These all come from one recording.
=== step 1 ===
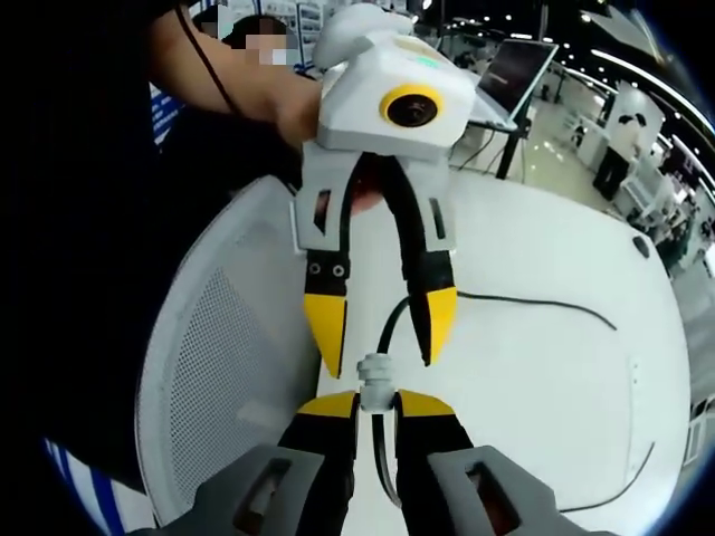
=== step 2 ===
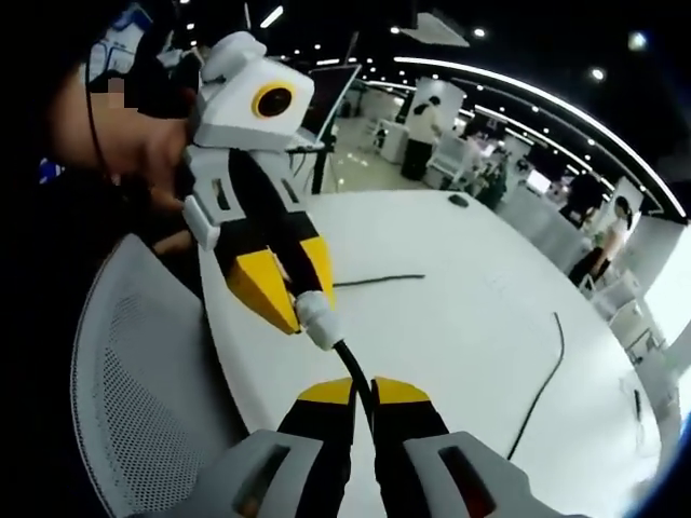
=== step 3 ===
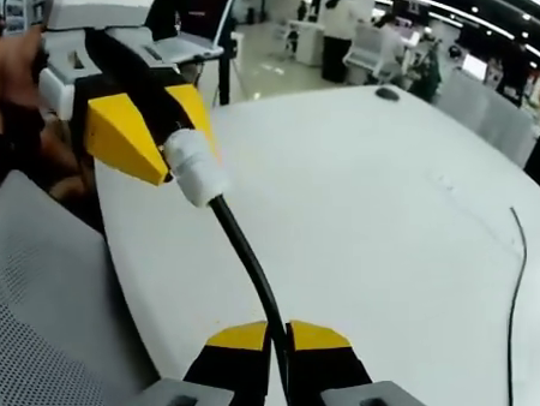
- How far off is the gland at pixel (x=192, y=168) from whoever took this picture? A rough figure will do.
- 97 mm
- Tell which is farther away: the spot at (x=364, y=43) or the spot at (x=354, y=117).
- The spot at (x=364, y=43)
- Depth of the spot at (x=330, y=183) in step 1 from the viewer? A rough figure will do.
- 118 mm
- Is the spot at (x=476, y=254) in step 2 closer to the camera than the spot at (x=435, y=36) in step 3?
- Yes
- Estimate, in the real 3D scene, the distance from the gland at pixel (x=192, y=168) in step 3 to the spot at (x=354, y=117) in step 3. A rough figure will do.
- 645 mm
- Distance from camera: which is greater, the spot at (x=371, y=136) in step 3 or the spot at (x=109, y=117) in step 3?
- The spot at (x=371, y=136) in step 3
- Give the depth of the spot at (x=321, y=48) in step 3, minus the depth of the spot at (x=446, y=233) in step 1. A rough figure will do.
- 3291 mm
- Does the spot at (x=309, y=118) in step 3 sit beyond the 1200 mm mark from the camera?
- No
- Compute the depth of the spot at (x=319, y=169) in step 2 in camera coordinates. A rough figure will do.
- 718 mm
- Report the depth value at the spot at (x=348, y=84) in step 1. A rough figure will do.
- 69 mm
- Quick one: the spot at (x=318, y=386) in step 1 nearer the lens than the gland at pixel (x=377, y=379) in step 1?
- No
